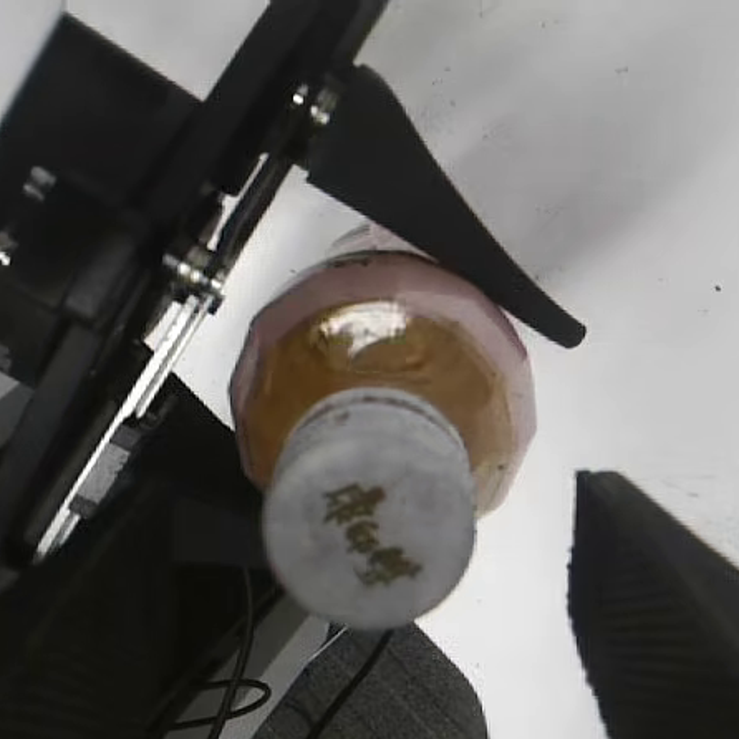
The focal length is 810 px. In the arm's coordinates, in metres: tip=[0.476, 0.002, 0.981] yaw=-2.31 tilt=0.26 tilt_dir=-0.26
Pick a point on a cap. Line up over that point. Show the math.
Cap: at (368, 506)
Spot straight below the gripper: (376, 537)
Error right in the image ≈ 0.000 m
Error up in the image ≈ 0.008 m
Image right, in the arm's axes = (cos(yaw), sin(yaw)) = (cos(-2.31), sin(-2.31)) = (-0.674, -0.739)
Image up, in the arm's axes = (-sin(yaw), cos(yaw)) = (0.739, -0.674)
Move = error right × image right + error up × image up = 0.000 × (-0.674, -0.739) + 0.008 × (0.739, -0.674) = (0.006, -0.005) m
Target = tip + move = (0.476, 0.002) + (0.006, -0.005) = (0.482, -0.003) m
Distance to move = √(0.006² + (-0.005)²) = 0.008 m
Lined up before moving (within 0.02 m)? 0.008 < 0.02, so yes
